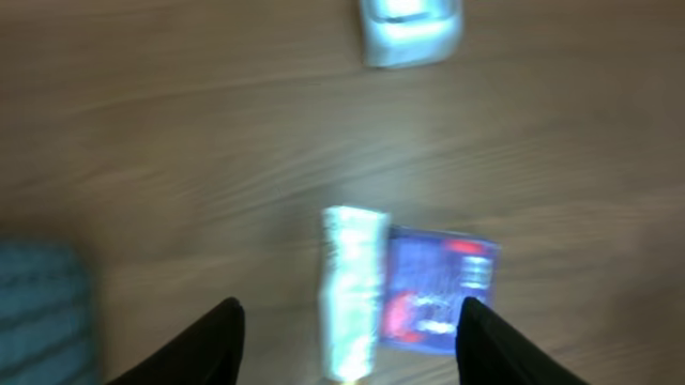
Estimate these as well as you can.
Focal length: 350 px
<question>At what distance from the camera does the spot at pixel (543, 143) appear?</question>
<answer>0.461 m</answer>
<question>Give me the range from the camera to the spot at pixel (238, 123).</question>
<answer>0.446 m</answer>
<question>For this image, determine the depth of the spot at pixel (448, 337).</question>
<answer>0.377 m</answer>
